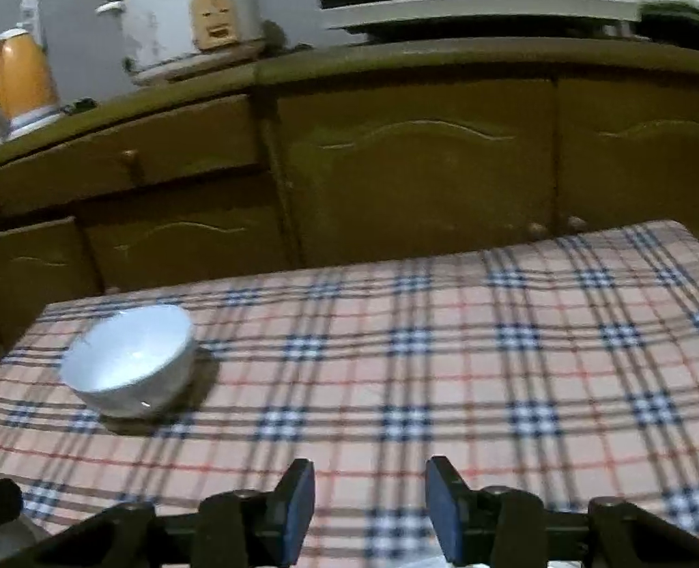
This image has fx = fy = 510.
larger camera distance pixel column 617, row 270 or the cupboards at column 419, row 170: The cupboards at column 419, row 170.
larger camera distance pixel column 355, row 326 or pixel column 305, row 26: Pixel column 305, row 26.
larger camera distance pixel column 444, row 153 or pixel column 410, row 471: Pixel column 444, row 153.
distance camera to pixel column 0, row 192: 771 mm.
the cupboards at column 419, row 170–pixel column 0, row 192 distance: 742 mm.
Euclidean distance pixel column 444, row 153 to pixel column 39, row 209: 679 mm.
